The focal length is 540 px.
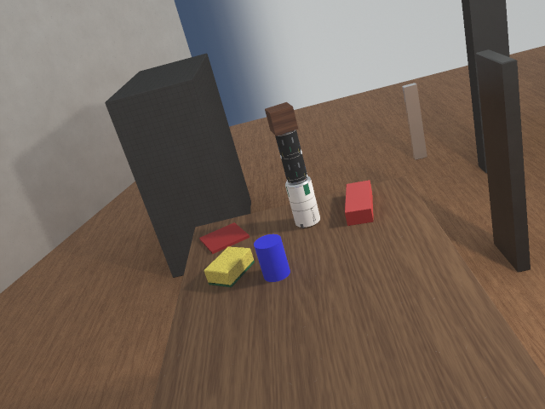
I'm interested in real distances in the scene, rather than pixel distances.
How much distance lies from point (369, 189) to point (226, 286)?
45.5 centimetres

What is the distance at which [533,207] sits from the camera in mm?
2682

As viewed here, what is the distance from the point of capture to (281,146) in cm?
128.2

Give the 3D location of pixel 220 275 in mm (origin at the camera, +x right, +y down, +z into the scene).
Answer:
(-115, 158, 1194)

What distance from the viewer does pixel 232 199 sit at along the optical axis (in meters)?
2.861

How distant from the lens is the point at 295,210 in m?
1.347

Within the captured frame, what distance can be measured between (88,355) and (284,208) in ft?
4.942

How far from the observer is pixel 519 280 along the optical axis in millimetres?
2206

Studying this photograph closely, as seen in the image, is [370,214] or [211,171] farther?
[211,171]

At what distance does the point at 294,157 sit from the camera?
4.220ft

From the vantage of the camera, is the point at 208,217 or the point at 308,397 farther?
the point at 208,217

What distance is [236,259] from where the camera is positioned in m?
1.223

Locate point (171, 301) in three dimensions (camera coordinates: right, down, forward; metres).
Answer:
(-0.518, 0.496, 2.750)

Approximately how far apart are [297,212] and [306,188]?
0.068 metres

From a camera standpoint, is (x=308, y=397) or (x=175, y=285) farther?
(x=175, y=285)

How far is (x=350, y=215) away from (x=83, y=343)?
1824mm

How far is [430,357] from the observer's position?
0.856 meters
